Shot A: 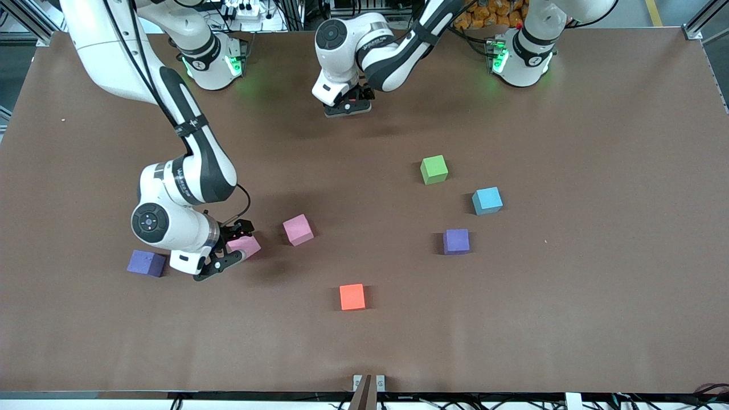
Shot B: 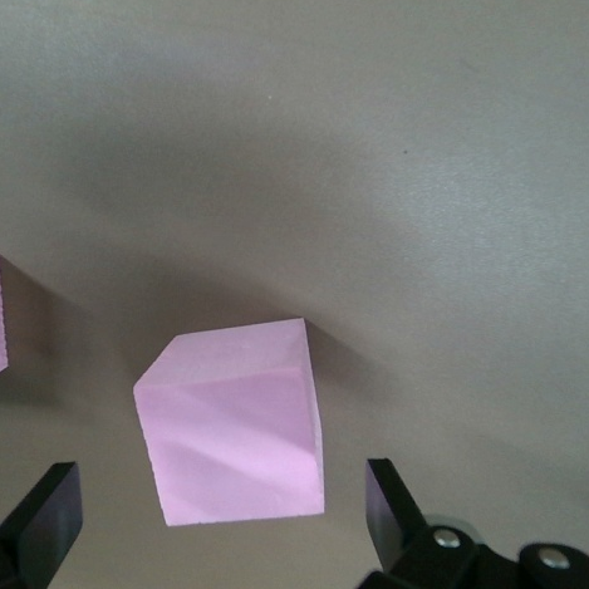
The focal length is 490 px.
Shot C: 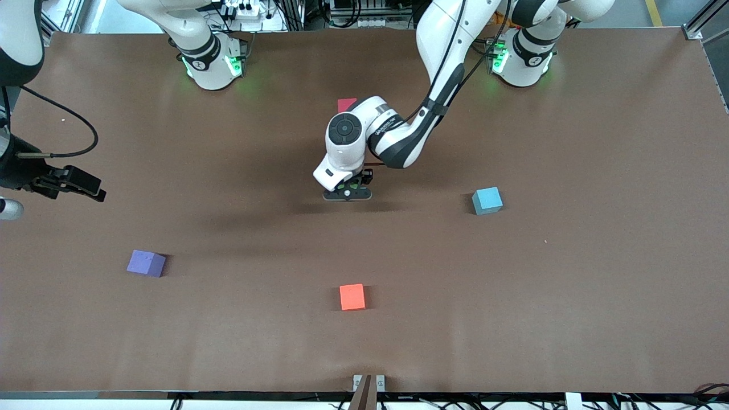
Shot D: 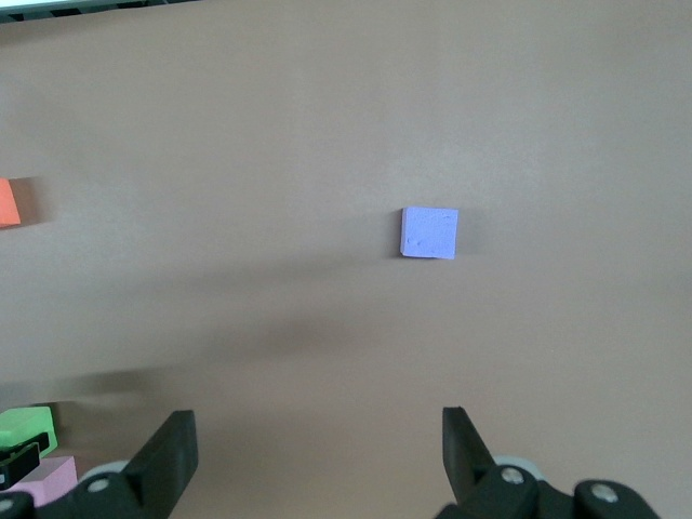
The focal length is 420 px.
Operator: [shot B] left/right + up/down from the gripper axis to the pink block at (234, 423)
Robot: right 3mm, then up 13mm
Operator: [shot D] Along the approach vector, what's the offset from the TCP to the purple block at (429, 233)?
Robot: 336mm
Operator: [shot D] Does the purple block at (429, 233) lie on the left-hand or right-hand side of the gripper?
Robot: right
